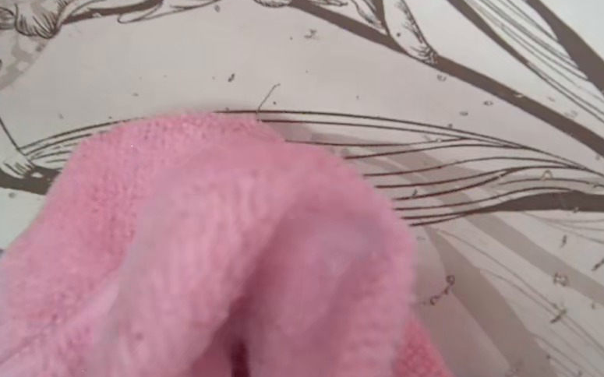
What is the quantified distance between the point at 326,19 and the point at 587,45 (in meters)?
0.090

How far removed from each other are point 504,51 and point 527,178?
44 millimetres

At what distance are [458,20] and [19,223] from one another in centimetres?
15.1

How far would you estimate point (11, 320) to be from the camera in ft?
0.351

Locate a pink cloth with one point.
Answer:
[220, 303]

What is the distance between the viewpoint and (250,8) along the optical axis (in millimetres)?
174

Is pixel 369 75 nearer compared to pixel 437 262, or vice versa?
pixel 437 262

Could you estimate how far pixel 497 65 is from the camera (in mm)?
177

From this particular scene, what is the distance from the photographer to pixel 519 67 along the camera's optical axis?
0.178 meters

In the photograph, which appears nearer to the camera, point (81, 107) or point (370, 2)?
point (81, 107)

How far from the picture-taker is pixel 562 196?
0.527ft

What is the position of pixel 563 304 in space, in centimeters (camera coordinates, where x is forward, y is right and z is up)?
(14.7, 7.0, -2.9)

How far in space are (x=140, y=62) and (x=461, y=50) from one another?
10.5 centimetres

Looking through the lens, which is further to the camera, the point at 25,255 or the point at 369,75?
the point at 369,75

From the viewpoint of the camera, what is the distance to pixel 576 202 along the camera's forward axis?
6.31 inches

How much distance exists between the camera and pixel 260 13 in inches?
6.85

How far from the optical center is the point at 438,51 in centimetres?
17.6

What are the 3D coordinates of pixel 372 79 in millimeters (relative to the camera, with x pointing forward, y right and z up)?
(169, 22, 32)
